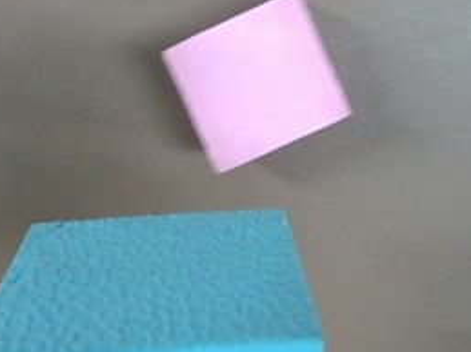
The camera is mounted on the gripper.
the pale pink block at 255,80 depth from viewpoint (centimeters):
30.3
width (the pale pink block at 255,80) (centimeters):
6.3
